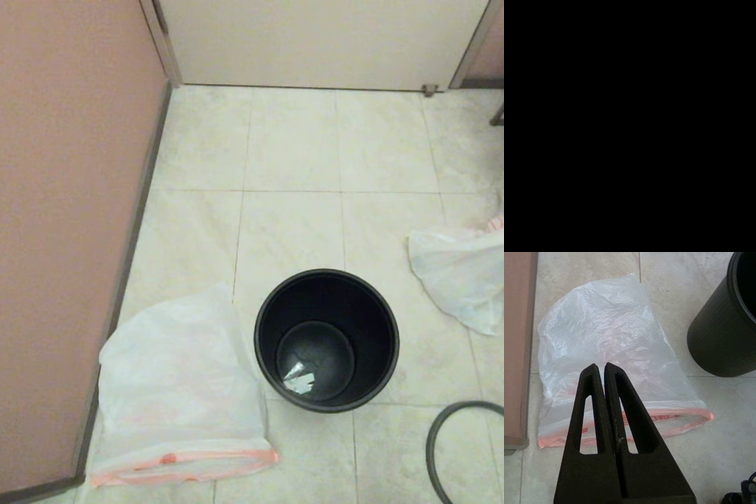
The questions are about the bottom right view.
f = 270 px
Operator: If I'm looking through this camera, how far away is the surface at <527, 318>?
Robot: about 63.7 centimetres
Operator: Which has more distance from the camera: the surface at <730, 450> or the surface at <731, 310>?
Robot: the surface at <730, 450>
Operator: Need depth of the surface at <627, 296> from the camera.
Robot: about 76.0 centimetres
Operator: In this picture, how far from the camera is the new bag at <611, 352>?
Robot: about 71.1 centimetres
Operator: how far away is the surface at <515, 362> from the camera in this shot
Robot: about 53.6 centimetres
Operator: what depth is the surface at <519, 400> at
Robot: about 56.8 centimetres
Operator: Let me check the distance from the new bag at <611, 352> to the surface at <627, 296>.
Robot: about 17.4 centimetres
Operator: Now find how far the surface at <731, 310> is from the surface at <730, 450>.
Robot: about 36.1 centimetres
